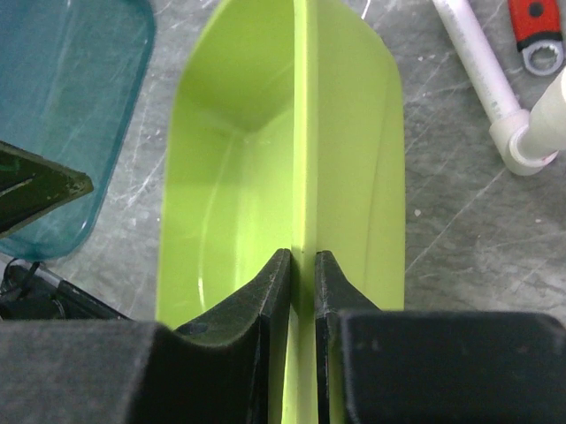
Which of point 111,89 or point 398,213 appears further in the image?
point 111,89

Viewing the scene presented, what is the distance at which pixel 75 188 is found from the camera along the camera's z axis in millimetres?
286

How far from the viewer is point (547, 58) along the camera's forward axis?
0.299m

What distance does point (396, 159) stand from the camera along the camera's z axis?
0.206 meters

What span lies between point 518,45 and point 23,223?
1.307 ft

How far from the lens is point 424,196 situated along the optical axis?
0.336 meters

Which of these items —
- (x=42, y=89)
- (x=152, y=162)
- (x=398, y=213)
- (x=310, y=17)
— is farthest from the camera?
(x=42, y=89)

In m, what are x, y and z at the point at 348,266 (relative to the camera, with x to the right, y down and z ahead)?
(0.028, 0.023, 0.162)

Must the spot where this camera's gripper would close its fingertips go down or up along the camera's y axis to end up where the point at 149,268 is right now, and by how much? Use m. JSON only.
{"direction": "down", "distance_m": 0.046}

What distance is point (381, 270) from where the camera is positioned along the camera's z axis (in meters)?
0.186

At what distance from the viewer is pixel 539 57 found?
0.990 feet

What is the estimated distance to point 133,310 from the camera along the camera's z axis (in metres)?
0.454

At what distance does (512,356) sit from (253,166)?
32.9cm

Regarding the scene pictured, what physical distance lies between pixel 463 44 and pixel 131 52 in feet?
1.269

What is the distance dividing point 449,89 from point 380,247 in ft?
0.727

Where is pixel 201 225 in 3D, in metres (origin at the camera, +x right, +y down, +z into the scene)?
(-0.075, 0.013, 0.368)

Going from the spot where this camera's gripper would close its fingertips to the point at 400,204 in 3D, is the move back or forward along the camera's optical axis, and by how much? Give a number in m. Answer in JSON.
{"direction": "forward", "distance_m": 0.059}

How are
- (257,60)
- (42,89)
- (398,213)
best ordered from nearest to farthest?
(398,213)
(257,60)
(42,89)

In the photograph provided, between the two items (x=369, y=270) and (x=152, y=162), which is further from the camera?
(x=152, y=162)

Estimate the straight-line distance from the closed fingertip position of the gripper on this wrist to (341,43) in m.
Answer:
0.101

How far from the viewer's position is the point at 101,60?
50.7 centimetres

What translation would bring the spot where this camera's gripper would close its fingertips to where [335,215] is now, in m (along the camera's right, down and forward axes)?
(0.013, -0.016, 0.009)

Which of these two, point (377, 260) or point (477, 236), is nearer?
point (377, 260)

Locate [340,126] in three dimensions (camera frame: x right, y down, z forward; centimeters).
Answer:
(2.5, -3.7, 16.7)

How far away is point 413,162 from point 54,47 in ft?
1.653

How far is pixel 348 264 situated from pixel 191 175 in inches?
9.29

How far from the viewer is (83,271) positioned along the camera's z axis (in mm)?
489
